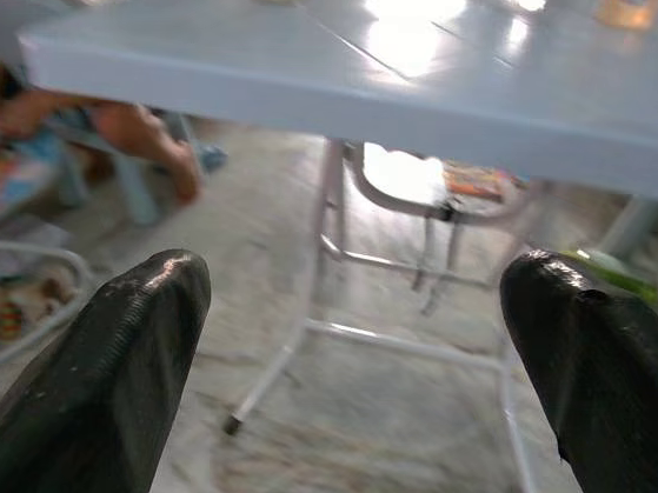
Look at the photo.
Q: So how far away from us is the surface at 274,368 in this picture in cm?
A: about 100.5 centimetres
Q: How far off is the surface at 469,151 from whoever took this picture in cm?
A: about 31.3 centimetres
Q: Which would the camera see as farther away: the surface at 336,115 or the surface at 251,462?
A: the surface at 251,462
